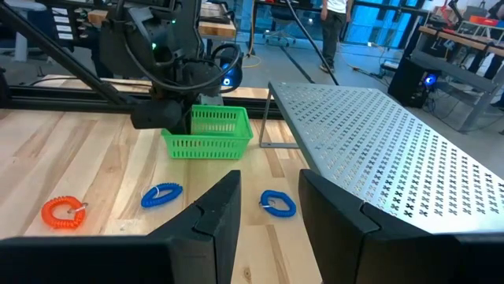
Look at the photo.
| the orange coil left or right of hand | left |
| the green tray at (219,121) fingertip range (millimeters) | 430 |
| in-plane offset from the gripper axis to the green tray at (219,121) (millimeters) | left: 77 and down: 90 |
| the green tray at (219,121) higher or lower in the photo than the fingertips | higher |
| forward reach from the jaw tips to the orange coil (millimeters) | 161 |
